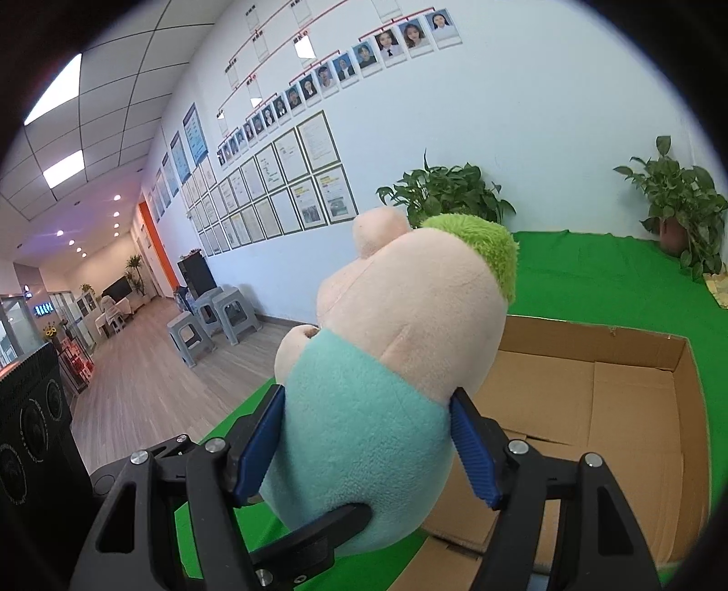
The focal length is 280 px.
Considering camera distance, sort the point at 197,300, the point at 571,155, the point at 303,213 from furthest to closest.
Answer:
the point at 197,300 → the point at 303,213 → the point at 571,155

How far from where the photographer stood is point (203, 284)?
2.991m

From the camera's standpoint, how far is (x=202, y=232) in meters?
2.627

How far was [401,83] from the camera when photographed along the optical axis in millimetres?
858

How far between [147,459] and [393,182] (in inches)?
51.41

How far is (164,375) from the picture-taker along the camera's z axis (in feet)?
7.313

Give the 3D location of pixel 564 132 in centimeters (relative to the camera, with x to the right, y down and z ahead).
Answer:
(68.5, -63.0, 62.9)

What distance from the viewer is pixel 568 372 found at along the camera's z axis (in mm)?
343

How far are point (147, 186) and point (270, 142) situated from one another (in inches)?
141.32

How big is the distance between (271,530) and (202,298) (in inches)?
117.77

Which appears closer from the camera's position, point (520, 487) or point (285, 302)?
point (520, 487)

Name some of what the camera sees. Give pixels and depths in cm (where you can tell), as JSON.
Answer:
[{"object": "plush pig", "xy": [364, 431], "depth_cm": 9.4}, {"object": "open cardboard box", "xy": [637, 409]}]

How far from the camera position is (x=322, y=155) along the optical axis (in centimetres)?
130.3

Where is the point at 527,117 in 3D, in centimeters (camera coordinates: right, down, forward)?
(56.8, -69.8, 68.2)

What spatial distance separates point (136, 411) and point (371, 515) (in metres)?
2.824

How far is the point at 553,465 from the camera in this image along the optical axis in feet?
0.223

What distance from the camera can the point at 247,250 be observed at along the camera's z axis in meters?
2.233

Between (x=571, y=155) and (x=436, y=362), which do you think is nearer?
(x=436, y=362)
